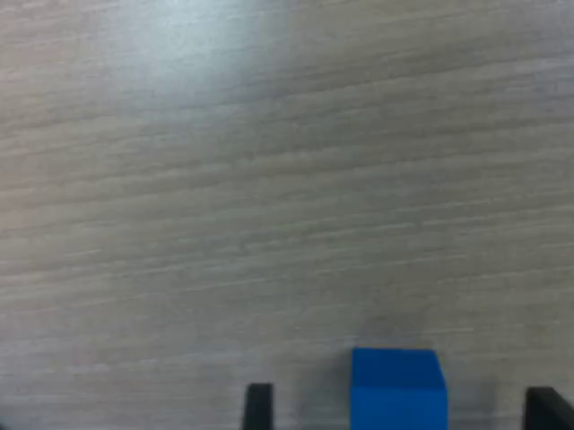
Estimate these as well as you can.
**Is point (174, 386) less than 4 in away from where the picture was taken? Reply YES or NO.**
NO

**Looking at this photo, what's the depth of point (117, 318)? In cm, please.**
17.9

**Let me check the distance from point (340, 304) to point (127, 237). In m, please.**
0.070

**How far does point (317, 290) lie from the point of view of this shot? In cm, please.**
17.0

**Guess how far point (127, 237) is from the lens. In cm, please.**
17.5

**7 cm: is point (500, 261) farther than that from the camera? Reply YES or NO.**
YES

